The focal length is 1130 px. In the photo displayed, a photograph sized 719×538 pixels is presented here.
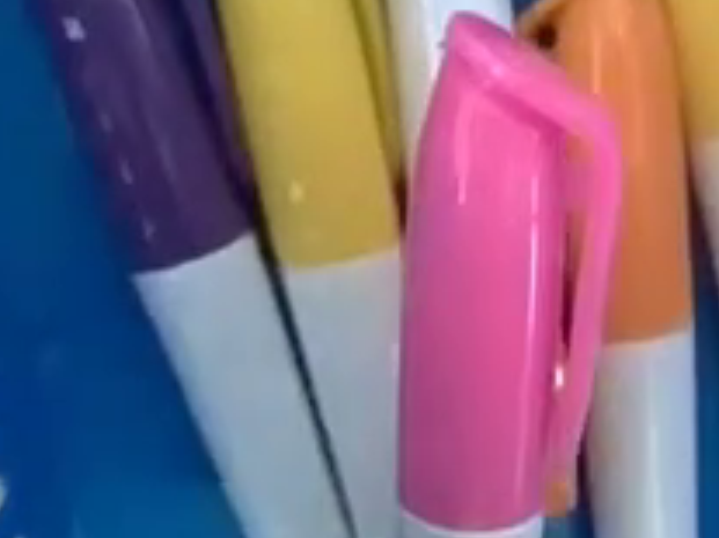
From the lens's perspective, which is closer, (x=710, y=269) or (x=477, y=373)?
(x=477, y=373)

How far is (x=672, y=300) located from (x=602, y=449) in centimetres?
1.8

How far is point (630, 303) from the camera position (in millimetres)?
113

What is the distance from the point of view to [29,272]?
0.115 metres

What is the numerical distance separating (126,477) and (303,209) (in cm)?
3.8

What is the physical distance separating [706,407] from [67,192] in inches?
2.88

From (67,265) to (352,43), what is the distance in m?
0.037

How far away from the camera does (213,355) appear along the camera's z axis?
0.111 meters

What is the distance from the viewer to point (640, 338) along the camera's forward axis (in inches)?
4.50

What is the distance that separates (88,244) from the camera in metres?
0.116

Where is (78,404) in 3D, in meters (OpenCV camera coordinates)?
(-0.030, 0.015, 0.120)

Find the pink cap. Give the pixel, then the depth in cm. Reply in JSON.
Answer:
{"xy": [501, 248], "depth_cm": 7.6}

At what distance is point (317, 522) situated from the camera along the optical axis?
0.382 feet

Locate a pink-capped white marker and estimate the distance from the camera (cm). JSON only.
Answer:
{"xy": [456, 421], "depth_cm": 8.0}

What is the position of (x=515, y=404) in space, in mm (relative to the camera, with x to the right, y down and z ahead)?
(11, 10, 79)

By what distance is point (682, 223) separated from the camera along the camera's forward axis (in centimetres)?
11.4

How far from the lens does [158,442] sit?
12.2 centimetres

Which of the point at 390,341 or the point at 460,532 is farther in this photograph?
the point at 390,341
